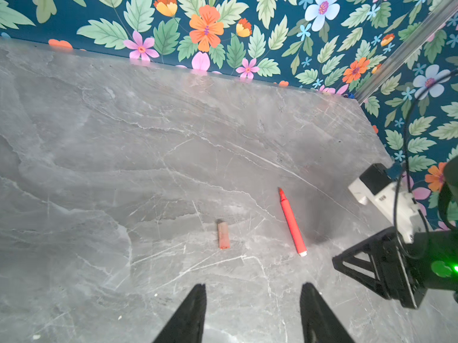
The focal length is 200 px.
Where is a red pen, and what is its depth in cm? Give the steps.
Position in the image: (295, 233)
Opposite edges: (279, 188), (303, 255)
Apparent size = √((303 − 279)² + (255 − 188)²) = 71 px
Real size ≈ 12.5 cm
Depth = focal length × real size / apparent size = 200 × 12.5 / 71 = 35.2 cm
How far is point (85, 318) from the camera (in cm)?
22.0
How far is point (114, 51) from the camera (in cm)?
40.1
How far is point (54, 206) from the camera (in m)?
0.251
